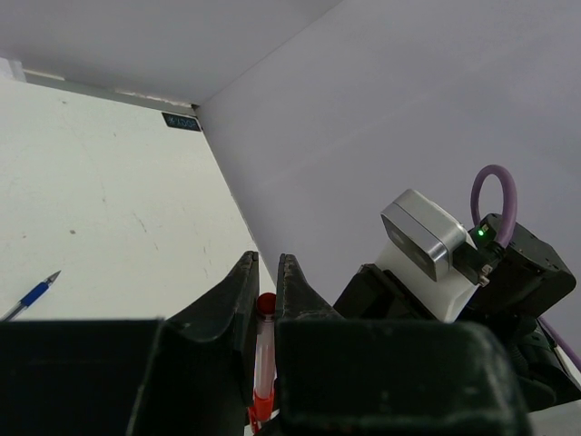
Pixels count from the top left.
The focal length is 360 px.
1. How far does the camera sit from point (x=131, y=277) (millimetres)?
485mm
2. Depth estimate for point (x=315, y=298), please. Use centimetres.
9.5cm
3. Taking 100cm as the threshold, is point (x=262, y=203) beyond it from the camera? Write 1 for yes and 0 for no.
0
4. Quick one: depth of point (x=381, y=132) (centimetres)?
71.1cm
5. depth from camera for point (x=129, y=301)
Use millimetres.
467mm
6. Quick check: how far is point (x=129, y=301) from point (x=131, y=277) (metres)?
0.034m
